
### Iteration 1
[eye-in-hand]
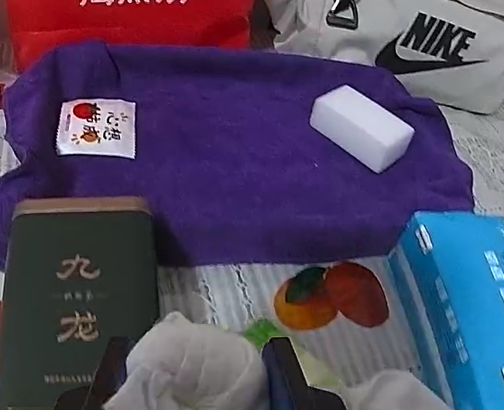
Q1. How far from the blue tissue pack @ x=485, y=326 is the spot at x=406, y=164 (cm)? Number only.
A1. 18.8

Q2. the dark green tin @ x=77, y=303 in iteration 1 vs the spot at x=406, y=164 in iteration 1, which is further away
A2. spot at x=406, y=164 in iteration 1

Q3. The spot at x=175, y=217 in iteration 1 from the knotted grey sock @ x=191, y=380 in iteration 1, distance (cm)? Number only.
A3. 18.7


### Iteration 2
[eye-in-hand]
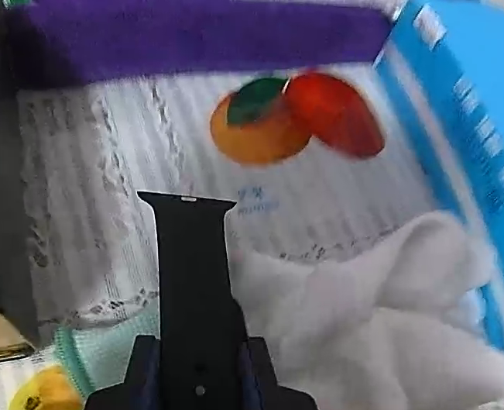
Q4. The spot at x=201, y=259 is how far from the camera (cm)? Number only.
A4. 13.8

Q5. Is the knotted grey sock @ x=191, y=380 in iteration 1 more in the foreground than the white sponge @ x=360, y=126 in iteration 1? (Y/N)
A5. Y.

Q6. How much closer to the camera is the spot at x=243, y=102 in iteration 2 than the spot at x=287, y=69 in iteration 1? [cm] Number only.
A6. 24.0

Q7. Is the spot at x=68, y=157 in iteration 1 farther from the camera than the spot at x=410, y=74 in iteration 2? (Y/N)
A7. Y.

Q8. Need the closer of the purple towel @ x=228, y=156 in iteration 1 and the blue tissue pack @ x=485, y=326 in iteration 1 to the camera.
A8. blue tissue pack

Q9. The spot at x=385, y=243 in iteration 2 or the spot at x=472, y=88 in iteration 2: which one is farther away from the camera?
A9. spot at x=472, y=88 in iteration 2

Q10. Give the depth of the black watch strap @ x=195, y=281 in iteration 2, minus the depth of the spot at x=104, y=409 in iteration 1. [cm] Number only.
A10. 5.0

